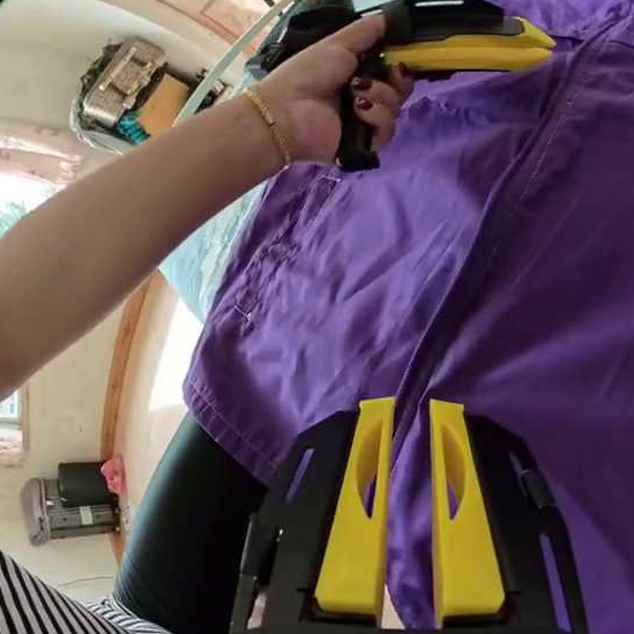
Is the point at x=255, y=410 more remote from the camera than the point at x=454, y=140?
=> yes
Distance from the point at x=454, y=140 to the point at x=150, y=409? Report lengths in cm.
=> 244.9
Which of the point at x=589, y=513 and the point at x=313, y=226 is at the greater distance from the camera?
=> point at x=313, y=226
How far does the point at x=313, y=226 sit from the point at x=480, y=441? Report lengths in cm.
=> 28.8
